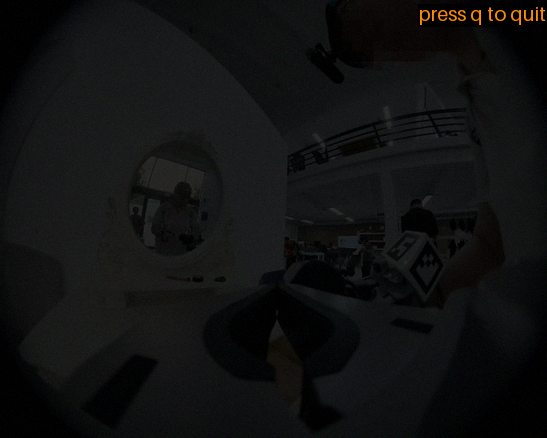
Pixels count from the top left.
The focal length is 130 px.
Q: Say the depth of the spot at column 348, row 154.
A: ~2.52 m.
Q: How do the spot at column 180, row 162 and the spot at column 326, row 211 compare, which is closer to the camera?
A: The spot at column 180, row 162.
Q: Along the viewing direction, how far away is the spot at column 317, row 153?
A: ~3.15 m.
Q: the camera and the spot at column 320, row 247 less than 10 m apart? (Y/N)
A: Y.
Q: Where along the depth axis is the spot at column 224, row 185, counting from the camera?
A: ~0.68 m.
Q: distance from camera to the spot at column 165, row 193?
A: ~0.49 m.
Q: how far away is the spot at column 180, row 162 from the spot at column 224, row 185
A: ~0.26 m.
